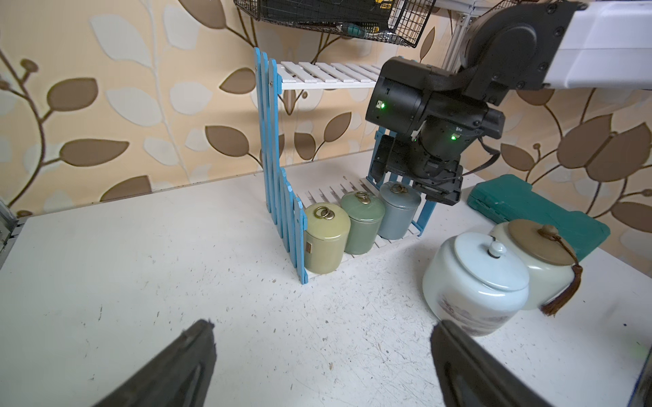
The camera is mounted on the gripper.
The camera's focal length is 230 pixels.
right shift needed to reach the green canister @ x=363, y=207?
Yes.
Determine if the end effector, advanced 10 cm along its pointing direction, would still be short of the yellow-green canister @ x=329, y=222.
Yes.
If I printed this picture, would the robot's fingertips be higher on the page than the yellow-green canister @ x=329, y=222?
No.
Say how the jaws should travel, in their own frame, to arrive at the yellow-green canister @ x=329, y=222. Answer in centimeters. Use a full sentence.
The fingertips will meet the yellow-green canister @ x=329, y=222 after a gripper-frame move of 0.6 cm to the right, 9.5 cm down and 23.4 cm forward.
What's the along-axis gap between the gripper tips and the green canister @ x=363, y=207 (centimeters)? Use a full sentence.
The fingertips would draw level with the green canister @ x=363, y=207 after a forward move of 28.0 cm.
